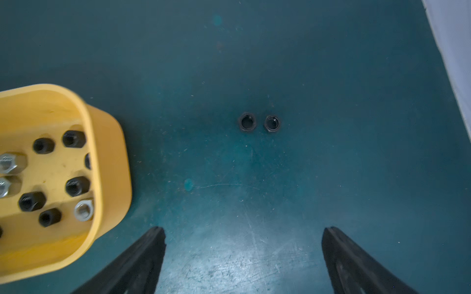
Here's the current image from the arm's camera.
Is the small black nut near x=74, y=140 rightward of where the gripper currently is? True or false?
False
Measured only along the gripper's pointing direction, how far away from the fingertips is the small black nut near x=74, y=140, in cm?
13.4 centimetres forward.
